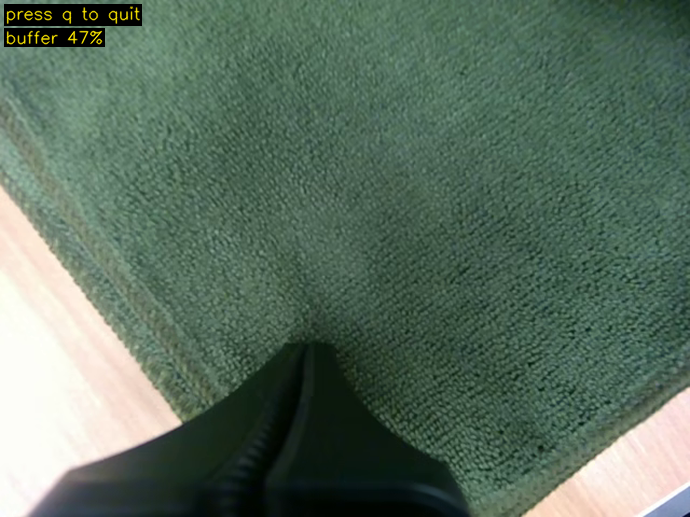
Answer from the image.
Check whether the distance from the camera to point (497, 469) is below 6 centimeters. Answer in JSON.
{"result": false}

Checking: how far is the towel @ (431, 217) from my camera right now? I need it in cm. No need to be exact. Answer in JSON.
{"result_cm": 13}

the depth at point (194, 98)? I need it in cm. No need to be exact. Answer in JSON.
{"result_cm": 13}

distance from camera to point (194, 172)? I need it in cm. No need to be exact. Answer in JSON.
{"result_cm": 13}

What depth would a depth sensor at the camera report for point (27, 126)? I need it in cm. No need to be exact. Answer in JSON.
{"result_cm": 13}

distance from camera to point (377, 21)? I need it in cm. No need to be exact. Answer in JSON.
{"result_cm": 13}

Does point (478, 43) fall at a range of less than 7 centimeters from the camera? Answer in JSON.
{"result": false}

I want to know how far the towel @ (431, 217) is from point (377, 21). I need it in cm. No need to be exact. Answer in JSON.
{"result_cm": 7}

